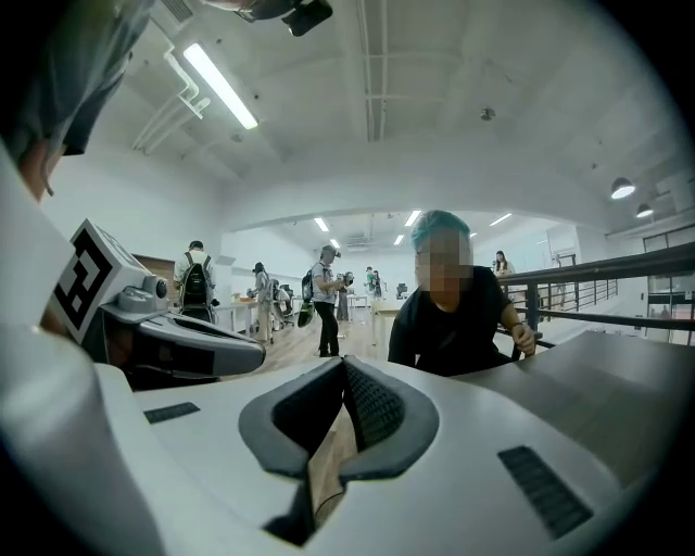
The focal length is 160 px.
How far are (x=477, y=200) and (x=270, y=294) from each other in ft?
13.731

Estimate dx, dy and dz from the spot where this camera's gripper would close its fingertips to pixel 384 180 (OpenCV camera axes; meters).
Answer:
(0.641, -1.501, 2.173)

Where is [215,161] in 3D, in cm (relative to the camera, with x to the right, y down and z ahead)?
(-214.4, -191.0, 200.1)

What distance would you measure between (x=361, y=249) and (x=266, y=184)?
3.333m

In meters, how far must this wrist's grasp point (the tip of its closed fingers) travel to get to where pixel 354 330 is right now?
3.707

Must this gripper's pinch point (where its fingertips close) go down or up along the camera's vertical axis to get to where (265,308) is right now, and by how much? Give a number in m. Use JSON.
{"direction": "down", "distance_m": 0.637}

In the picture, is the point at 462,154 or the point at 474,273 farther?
the point at 462,154

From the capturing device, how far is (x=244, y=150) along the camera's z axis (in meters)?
2.108

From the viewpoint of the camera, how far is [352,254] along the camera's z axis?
518.2 centimetres

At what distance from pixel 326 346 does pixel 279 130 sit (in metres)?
3.381

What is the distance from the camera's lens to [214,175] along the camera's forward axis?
2282 millimetres

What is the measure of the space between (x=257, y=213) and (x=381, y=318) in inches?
100.09

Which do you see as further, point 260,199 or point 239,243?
point 239,243

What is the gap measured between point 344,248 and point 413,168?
128.94 inches

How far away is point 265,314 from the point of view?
311.0cm

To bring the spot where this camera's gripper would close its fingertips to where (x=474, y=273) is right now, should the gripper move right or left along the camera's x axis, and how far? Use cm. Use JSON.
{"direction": "right", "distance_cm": 49.6}

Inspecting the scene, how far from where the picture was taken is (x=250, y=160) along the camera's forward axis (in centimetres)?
235.8

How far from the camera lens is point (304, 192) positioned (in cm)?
242.4

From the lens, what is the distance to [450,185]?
2158 mm

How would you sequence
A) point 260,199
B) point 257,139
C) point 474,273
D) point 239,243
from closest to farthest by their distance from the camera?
point 474,273 < point 257,139 < point 260,199 < point 239,243

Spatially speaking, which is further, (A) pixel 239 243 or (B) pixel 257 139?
(A) pixel 239 243

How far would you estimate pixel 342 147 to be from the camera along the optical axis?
234.3 cm

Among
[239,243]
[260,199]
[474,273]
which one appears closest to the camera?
[474,273]

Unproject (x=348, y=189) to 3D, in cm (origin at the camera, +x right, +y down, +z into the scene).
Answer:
(6.8, -131.1, 234.7)

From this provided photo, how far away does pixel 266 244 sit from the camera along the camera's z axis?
411.3 cm

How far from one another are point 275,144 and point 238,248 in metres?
2.133

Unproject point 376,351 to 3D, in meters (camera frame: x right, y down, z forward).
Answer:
(0.492, 1.151, 2.322)
